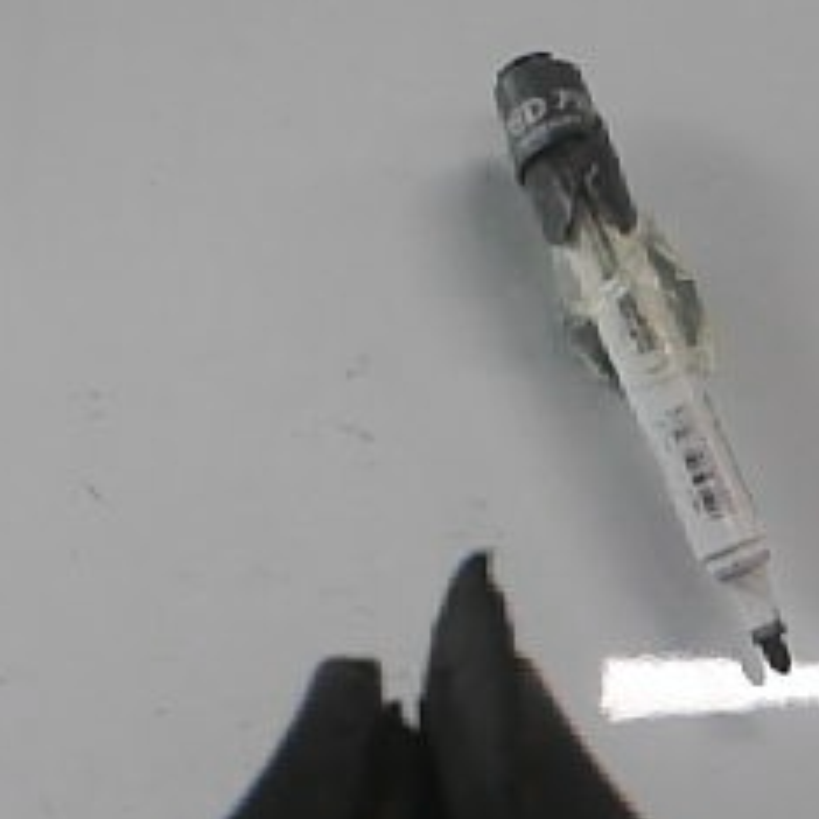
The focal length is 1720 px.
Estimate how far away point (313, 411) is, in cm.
36.8
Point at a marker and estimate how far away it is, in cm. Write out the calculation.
Location: (628, 292)
Edge pixels: (502, 70), (769, 563)
Size in pixels = sqrt((769 - 502)**2 + (563 - 70)**2) = 561 px
Physical size ~ 11.4 cm
Distance from the camera = focal length * physical size / size in pixels = 1720 * 11.4 / 561 = 35.0 cm
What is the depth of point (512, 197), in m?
0.379
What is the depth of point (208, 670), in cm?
35.3
